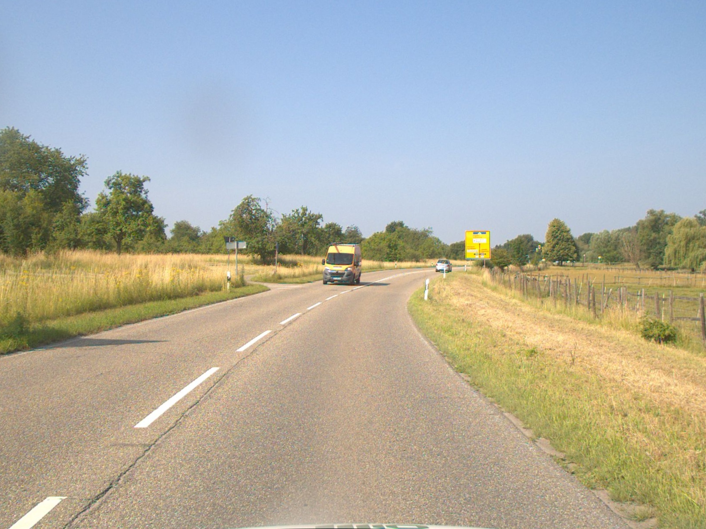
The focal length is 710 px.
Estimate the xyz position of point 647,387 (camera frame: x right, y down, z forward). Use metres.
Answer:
(3.98, 1.59, 9.76)

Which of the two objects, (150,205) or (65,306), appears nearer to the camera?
(65,306)

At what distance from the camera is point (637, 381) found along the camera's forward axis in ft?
33.7

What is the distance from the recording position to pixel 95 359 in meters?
11.1

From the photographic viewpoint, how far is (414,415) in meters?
7.30

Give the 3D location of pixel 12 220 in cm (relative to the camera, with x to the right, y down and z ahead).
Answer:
(-2589, -321, 5343)

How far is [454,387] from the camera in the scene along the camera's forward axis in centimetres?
919

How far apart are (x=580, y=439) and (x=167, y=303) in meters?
17.8

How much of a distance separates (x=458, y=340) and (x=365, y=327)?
4.64 metres

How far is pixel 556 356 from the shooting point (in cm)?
1227

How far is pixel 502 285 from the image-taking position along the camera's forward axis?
2033 inches

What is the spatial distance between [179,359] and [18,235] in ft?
159

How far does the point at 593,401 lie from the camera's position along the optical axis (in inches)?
312

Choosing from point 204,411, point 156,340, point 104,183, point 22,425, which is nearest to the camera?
point 22,425

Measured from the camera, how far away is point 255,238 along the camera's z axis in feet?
250

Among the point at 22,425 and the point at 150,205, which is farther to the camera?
the point at 150,205

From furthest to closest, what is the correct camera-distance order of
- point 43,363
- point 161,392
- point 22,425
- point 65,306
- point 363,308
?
point 363,308 > point 65,306 > point 43,363 > point 161,392 > point 22,425

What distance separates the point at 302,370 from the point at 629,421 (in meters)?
4.91

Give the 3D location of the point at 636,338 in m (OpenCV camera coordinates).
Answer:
(7.55, 1.87, 19.20)

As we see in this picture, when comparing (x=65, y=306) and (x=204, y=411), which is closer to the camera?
(x=204, y=411)

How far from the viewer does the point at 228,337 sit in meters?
14.7

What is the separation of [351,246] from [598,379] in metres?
39.2

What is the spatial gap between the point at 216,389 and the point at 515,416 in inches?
137
